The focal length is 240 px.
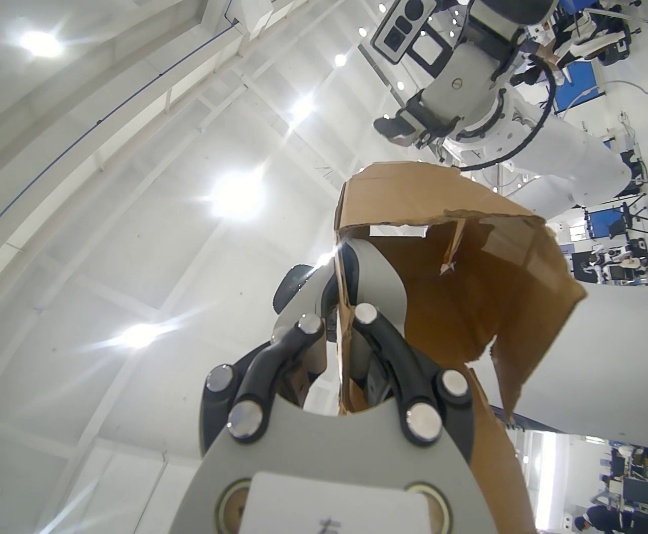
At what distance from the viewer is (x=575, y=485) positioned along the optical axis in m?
3.221

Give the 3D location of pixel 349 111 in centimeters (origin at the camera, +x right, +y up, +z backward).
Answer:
(40.6, 285.1, -470.4)

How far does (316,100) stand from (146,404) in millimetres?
5602

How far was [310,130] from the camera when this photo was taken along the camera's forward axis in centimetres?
429.0

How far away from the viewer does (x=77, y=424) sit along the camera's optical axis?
2.812 metres

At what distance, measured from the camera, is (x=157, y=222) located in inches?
128.91

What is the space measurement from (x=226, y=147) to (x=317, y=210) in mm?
1759

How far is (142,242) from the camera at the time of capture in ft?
10.470

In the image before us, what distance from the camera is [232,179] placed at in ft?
12.166

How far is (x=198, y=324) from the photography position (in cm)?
347.7

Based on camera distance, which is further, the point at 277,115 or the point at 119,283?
the point at 277,115

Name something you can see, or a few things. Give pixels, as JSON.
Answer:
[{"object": "carton", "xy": [456, 284]}]

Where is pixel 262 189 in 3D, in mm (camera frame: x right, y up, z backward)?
(-1054, 1081, -3893)

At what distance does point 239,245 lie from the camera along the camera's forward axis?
12.208ft

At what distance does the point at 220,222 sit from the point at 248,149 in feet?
4.125

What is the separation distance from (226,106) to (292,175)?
1460 millimetres

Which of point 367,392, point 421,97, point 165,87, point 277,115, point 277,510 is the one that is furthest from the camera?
point 277,115

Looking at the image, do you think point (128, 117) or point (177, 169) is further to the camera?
point (177, 169)
